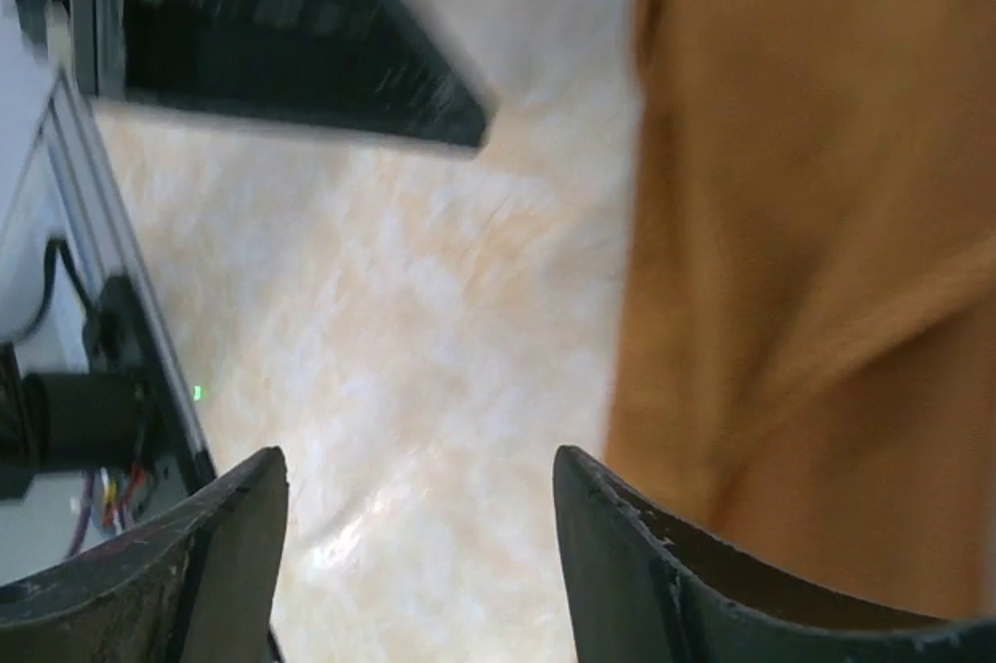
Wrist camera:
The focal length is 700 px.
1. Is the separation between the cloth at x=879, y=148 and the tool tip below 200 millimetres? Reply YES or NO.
YES
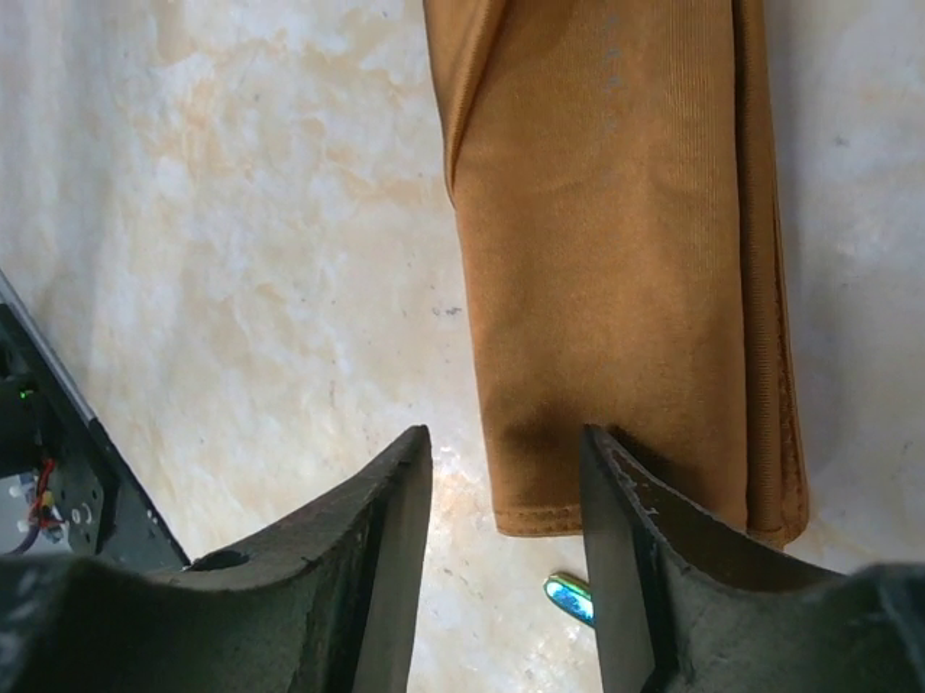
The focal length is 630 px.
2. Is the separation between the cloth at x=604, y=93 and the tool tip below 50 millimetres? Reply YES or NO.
NO
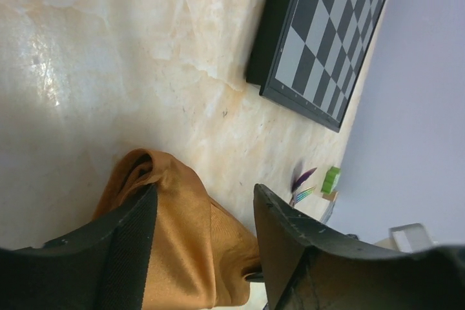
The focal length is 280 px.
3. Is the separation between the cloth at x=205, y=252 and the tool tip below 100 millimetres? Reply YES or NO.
YES
